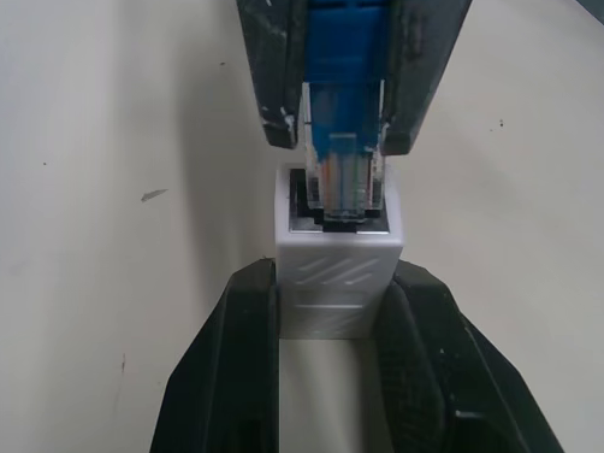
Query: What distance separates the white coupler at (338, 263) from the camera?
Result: 3.1 inches
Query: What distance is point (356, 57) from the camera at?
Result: 2.4 inches
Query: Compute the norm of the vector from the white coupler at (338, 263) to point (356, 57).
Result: 1.3 inches
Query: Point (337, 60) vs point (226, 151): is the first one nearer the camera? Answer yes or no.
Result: Yes
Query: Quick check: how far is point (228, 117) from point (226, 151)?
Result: 0.6 inches
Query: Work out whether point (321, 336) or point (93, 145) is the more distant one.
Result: Point (93, 145)
